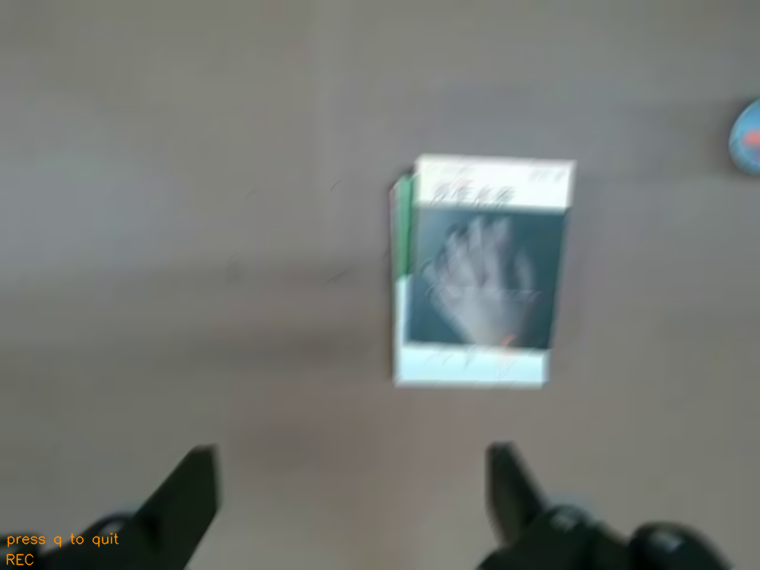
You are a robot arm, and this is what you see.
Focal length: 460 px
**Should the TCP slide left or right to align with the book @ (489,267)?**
Right.

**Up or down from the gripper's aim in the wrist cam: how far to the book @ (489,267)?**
Up by 0.03 m.

